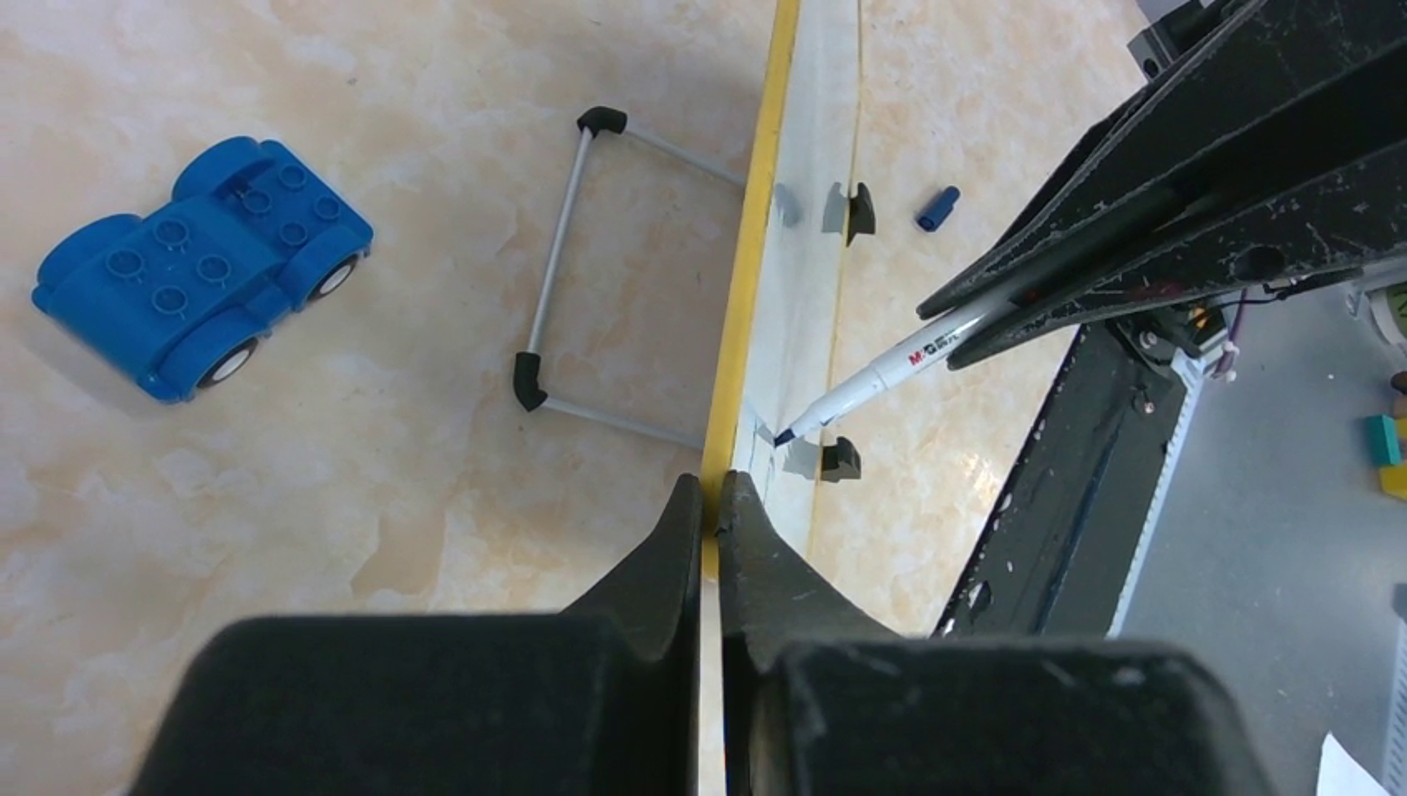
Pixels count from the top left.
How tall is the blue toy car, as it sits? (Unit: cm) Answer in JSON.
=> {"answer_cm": 4.2}
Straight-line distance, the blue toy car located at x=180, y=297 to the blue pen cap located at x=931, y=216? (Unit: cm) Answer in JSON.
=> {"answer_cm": 39.8}
